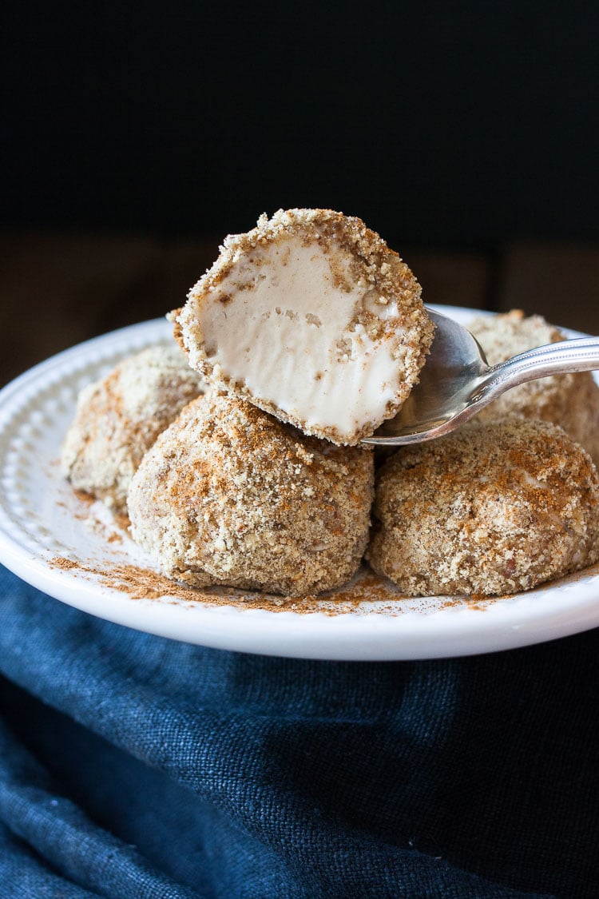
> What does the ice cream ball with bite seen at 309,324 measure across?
About 5.3 centimeters.
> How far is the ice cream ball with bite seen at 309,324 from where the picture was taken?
About 30.3 centimeters.
